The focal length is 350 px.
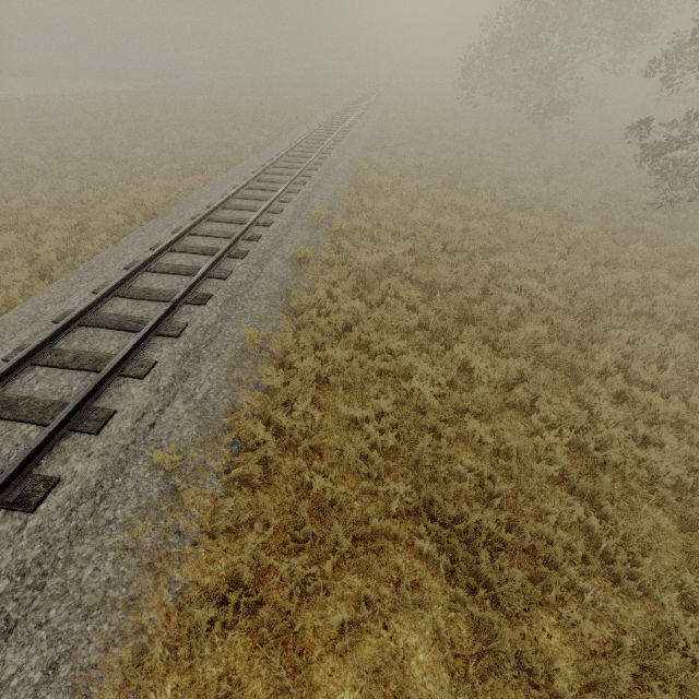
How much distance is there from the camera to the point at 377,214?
474 inches

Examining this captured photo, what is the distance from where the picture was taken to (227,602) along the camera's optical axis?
12.8ft

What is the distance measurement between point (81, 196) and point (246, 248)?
8932mm

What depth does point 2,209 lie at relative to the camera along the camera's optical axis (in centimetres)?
1163

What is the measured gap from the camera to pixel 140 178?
15.2 meters

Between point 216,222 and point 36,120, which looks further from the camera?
point 36,120

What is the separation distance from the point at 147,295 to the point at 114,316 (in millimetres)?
834

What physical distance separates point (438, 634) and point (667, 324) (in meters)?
8.12

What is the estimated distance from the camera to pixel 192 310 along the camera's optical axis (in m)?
7.13

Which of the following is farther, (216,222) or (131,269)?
(216,222)

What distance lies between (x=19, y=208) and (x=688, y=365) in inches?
764

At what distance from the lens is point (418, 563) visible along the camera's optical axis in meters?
4.39

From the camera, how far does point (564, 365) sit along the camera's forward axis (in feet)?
22.7

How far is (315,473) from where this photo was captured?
495 cm

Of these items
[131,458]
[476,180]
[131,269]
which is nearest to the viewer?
[131,458]

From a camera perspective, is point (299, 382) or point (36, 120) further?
point (36, 120)

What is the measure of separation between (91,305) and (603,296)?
11143 mm

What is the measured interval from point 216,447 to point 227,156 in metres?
17.7

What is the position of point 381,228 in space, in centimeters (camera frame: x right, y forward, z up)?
(105, 1144, 395)

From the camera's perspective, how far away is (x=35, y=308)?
286 inches

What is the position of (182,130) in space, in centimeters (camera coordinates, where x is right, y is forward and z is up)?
(-1063, 2231, 1398)

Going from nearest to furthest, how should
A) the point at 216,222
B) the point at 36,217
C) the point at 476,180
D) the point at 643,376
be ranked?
the point at 643,376
the point at 216,222
the point at 36,217
the point at 476,180
